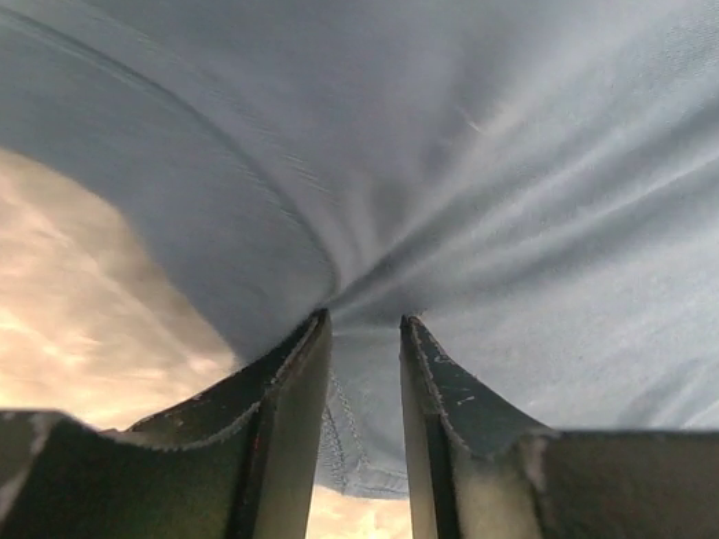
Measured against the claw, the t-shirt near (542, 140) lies right.
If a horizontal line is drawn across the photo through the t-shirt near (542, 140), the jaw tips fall below it.
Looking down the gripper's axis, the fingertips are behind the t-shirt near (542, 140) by 3.7 cm.
